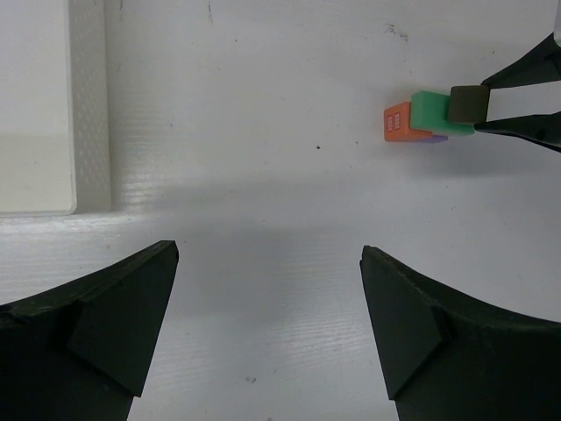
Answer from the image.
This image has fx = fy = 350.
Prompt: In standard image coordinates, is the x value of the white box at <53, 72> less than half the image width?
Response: yes

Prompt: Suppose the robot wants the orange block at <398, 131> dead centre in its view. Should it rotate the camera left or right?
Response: right

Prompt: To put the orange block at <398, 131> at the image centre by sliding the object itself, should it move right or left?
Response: left

